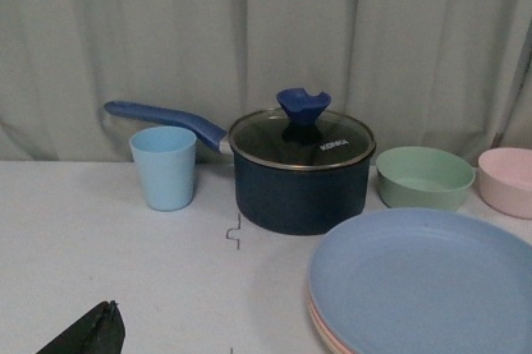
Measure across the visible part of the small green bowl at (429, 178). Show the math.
True span: about 11.2 cm
Edges: (378, 175), (473, 181)
Span in pixels = sqrt((473 - 378)^2 + (181 - 175)^2) = 95 px
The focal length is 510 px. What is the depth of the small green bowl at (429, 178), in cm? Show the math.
Distance = focal length * true span / span in pixels = 510 * 11.2 / 95 = 60.1 cm
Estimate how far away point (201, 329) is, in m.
0.45
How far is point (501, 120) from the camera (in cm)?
67.8
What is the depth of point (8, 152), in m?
0.70
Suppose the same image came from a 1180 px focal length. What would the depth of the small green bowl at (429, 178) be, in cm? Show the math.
Distance = focal length * true span / span in pixels = 1180 * 11.2 / 95 = 139.1 cm
